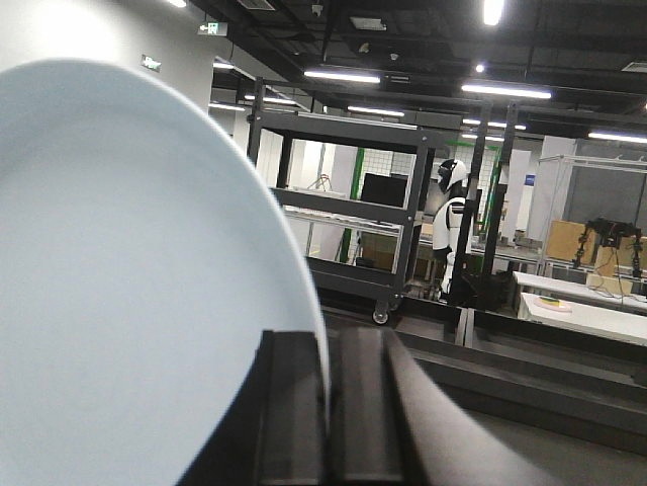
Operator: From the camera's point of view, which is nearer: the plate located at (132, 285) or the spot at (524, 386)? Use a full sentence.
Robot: Looking at the plate located at (132, 285) and the spot at (524, 386), the camera sits closer to the plate located at (132, 285).
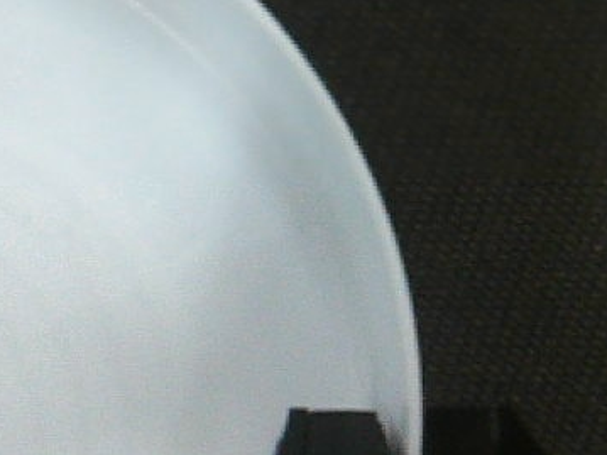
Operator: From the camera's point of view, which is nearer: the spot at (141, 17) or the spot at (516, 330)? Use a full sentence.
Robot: Looking at the spot at (141, 17) and the spot at (516, 330), the camera sits closer to the spot at (141, 17).
